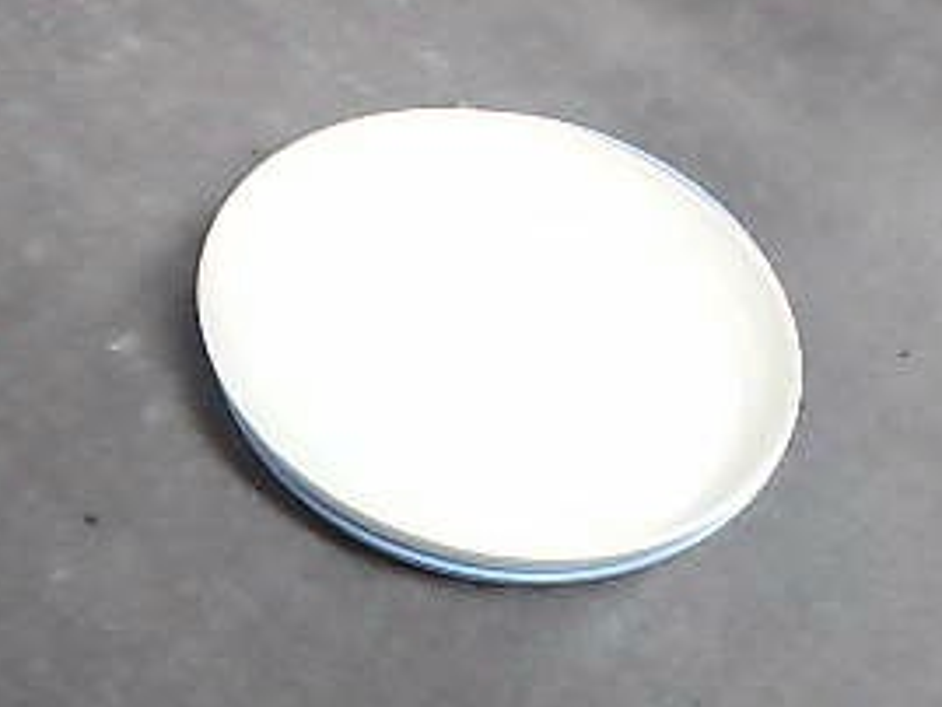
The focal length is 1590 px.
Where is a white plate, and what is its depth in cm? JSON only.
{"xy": [495, 337], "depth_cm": 54.6}
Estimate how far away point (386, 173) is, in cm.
57.8
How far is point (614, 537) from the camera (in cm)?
49.8
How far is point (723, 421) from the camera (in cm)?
52.9
